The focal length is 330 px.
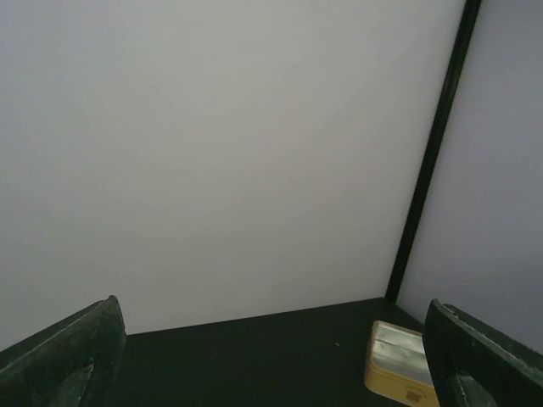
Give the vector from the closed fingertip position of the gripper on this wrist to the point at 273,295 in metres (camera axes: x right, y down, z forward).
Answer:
(0.001, 0.209, 0.801)

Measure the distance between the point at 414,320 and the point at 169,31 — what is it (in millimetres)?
946

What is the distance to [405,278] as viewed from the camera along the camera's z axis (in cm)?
106.4

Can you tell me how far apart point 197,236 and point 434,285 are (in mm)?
703

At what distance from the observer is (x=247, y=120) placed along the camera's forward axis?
70.9 cm

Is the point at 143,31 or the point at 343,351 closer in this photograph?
the point at 143,31

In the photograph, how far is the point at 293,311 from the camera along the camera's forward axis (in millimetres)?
899

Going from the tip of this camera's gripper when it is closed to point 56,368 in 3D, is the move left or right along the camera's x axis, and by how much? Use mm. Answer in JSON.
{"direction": "left", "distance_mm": 45}

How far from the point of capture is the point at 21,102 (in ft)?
1.745

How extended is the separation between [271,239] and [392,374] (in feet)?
1.286

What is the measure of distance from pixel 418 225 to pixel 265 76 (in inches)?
26.03

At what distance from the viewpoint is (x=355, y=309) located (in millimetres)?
965

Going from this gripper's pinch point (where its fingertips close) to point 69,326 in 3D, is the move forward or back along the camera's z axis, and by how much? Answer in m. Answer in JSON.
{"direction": "back", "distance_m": 0.022}

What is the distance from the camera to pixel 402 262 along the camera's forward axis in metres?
1.059

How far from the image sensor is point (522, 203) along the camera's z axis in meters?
0.775

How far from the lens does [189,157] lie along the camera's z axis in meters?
0.681

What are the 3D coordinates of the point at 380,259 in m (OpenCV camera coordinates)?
(0.340, 0.172, 1.051)

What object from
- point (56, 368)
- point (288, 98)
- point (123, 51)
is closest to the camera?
point (56, 368)

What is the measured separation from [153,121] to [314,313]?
63.3cm

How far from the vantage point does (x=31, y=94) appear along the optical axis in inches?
21.02

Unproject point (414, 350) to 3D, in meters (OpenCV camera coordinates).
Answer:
(0.342, 0.351, 0.799)

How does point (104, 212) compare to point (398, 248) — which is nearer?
point (104, 212)

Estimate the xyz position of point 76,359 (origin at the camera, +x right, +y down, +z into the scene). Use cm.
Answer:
(-4.4, 3.5, 7.4)

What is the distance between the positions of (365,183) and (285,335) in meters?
0.451

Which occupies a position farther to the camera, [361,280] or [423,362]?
[361,280]

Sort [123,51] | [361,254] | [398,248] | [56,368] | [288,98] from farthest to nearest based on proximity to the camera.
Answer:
1. [398,248]
2. [361,254]
3. [288,98]
4. [123,51]
5. [56,368]

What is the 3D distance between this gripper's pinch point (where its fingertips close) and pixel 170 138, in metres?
0.614
